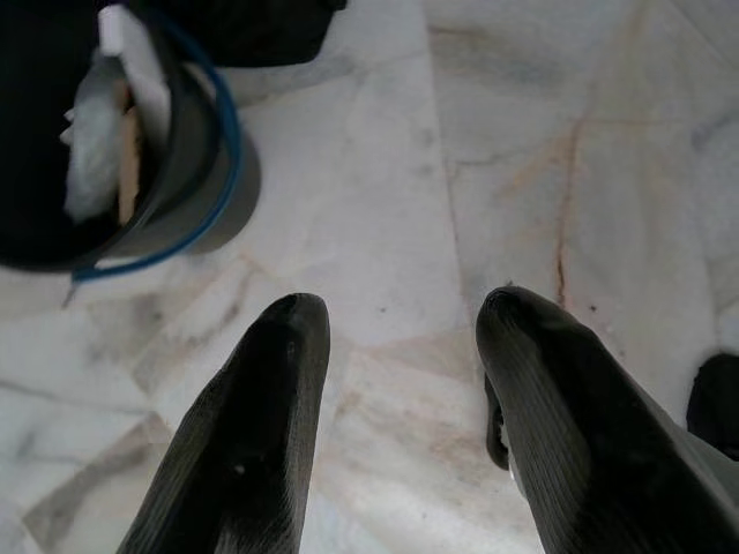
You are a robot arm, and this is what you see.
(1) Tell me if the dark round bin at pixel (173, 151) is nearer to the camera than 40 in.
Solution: yes
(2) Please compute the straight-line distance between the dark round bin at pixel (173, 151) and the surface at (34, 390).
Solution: Around 25.5 in.
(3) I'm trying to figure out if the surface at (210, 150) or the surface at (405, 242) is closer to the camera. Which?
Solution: The nearer one is the surface at (210, 150).
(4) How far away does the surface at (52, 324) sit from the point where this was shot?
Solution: Around 31.8 in.
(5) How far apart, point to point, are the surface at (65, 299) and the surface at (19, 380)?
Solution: Best guess: 7.0 in.
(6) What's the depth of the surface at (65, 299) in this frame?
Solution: It's roughly 31.4 in from the lens.
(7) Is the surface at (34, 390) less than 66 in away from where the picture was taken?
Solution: yes
